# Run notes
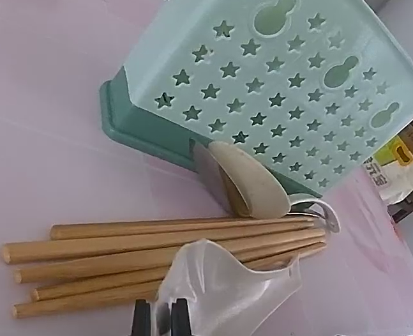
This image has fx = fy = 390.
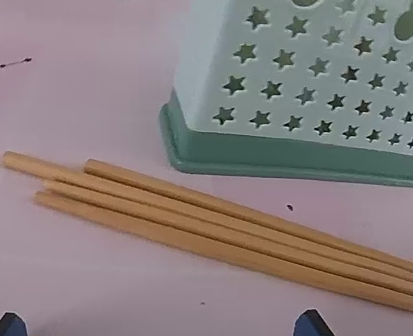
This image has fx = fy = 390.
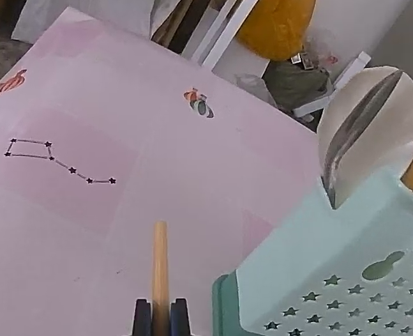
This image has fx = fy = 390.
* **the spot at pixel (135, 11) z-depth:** 137cm
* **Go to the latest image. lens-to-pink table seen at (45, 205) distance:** 22cm
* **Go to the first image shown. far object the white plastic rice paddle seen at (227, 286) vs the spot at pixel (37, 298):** the white plastic rice paddle seen at (227, 286)
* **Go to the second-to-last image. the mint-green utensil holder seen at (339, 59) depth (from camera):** 16cm
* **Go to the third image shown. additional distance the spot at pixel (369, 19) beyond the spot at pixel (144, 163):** 170cm
